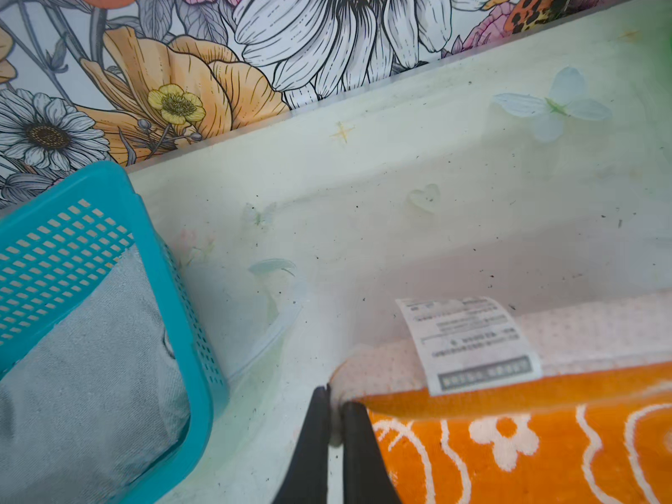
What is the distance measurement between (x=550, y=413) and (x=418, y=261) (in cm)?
15.6

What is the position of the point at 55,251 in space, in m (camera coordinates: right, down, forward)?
(-0.280, -0.001, 0.284)

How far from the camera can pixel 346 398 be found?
91 millimetres

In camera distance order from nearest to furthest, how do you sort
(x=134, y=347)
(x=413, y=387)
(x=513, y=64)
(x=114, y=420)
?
(x=413, y=387) < (x=114, y=420) < (x=134, y=347) < (x=513, y=64)

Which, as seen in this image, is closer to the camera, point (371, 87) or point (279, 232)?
point (279, 232)

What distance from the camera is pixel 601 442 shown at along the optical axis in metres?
0.222

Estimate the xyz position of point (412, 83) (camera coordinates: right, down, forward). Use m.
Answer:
(0.103, -0.210, 0.371)

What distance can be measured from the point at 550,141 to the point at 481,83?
109mm

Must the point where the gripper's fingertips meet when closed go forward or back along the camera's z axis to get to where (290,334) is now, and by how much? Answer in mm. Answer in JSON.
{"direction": "forward", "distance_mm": 192}

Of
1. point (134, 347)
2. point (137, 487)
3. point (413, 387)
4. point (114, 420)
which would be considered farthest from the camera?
point (134, 347)

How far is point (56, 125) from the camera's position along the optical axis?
0.354 metres

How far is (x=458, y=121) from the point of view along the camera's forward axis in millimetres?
340

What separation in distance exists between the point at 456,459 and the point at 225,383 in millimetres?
212

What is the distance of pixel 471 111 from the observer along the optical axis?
0.342 meters

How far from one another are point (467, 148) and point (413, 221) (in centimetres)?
10.9

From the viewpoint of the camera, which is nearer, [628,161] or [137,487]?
[137,487]

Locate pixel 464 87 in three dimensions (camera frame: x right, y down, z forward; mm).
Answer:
(165, -197, 356)

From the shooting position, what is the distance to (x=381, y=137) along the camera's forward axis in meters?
0.350

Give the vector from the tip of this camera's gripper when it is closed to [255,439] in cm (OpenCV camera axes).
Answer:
(-7.2, 11.0, 16.6)

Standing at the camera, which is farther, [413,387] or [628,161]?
[628,161]

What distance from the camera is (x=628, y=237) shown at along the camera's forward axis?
0.267 m

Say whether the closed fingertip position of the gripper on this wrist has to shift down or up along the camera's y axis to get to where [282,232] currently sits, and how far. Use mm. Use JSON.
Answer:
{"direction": "up", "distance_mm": 70}

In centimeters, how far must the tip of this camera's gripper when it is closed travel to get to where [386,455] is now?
18.7

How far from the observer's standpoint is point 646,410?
22.3 centimetres

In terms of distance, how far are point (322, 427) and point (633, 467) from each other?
0.938 feet

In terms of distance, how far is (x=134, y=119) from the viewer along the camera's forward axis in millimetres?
371

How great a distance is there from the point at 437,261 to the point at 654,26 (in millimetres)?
399
